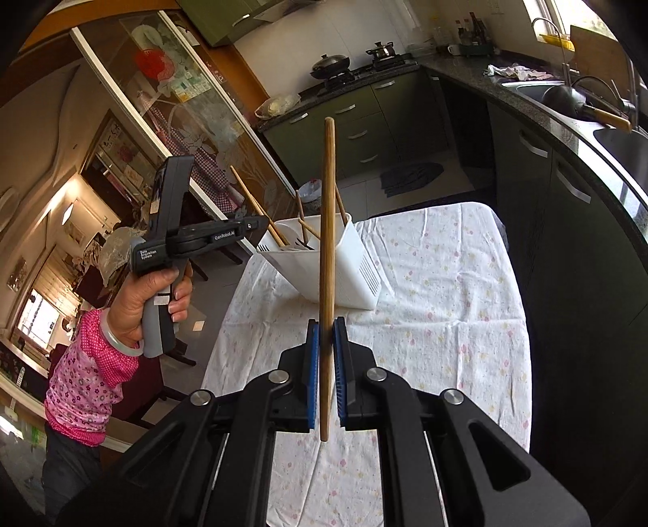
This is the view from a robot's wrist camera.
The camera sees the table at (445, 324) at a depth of 31.5 cm.
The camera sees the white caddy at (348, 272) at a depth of 31.6 cm.
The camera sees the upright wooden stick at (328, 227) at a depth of 10.5 cm.
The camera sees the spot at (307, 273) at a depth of 35.5 cm.
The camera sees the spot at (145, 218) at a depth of 187.0 cm.
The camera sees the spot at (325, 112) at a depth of 151.1 cm.
